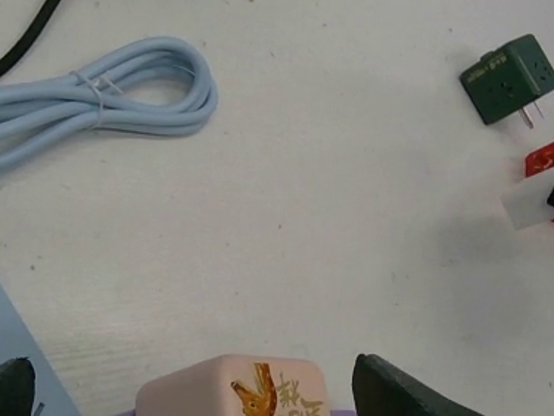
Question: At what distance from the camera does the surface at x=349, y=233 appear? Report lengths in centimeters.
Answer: 41.6 cm.

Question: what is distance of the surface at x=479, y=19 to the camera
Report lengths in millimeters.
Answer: 646 mm.

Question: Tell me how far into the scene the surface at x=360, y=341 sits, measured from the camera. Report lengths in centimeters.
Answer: 38.4 cm.

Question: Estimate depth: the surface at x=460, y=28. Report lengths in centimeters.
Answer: 61.6 cm.

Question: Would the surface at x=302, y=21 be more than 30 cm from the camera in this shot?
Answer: Yep.

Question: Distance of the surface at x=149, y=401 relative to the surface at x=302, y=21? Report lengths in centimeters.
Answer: 34.9 cm.

